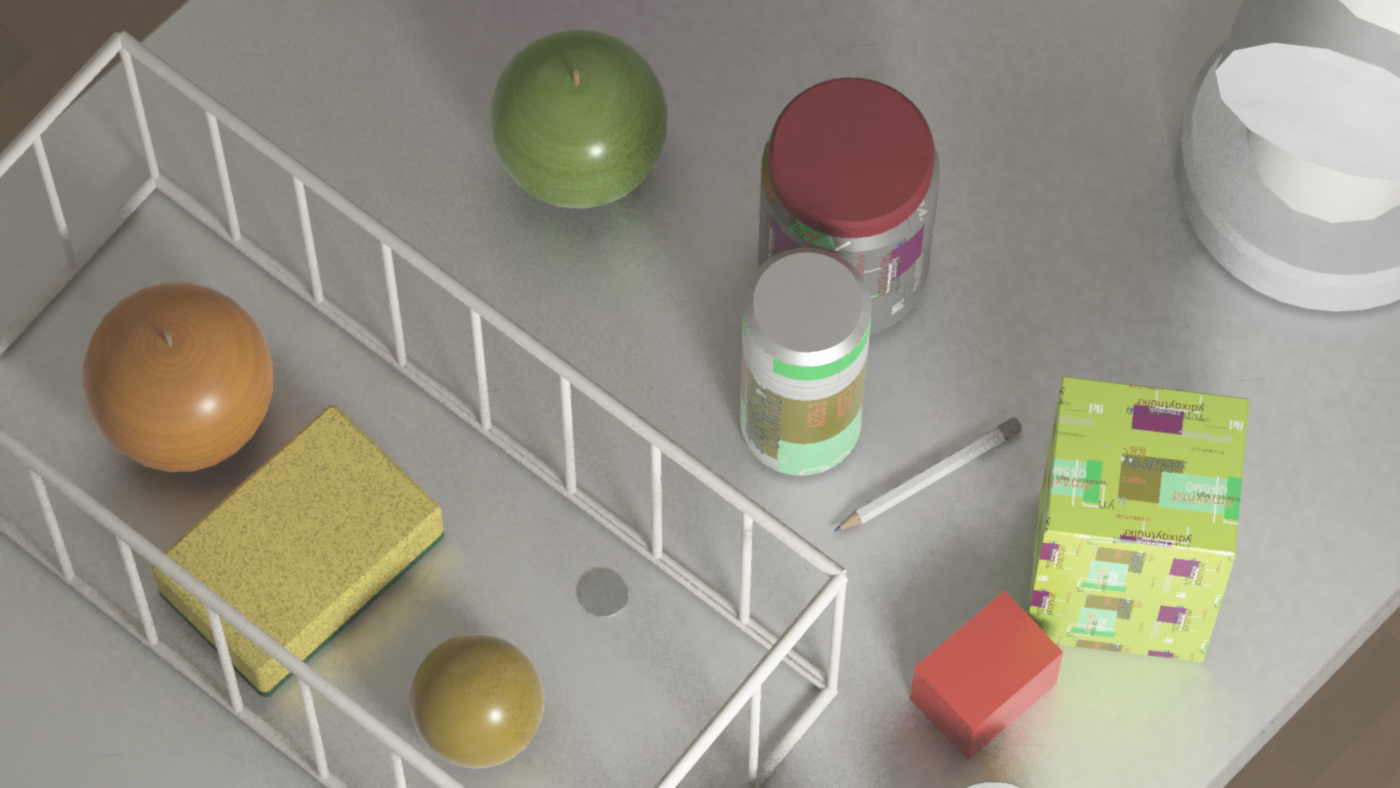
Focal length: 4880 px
Depth to the box at <1137, 517>, please.
197 centimeters
What depth would a depth sensor at the camera report for the point at <336, 198>?
201 centimeters
Estimate how far from the lens the pencil at <932, 473> is.
212 centimeters
Let me know the depth of the can at <804, 360>.
200 centimeters
If I'm looking through this camera, how far away is the coin at <603, 594>?
210 centimeters
What's the depth to the point at <613, 609>?
210 centimeters
